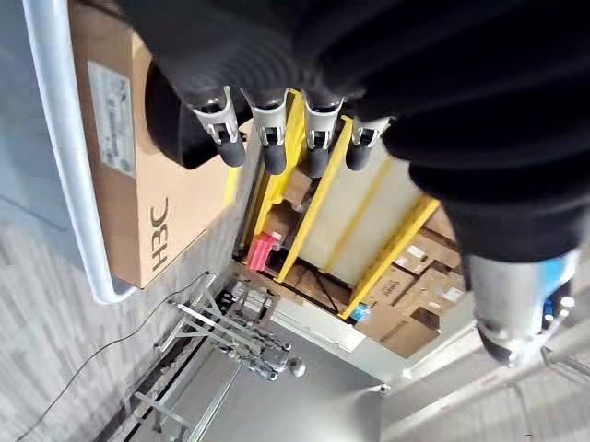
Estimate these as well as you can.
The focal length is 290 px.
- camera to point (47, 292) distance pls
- 106.8 centimeters.
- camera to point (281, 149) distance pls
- 18.5 centimeters.
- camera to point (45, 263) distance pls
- 100.8 centimeters.
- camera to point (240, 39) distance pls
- 6.0 centimeters.
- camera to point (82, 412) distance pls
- 165.2 centimeters.
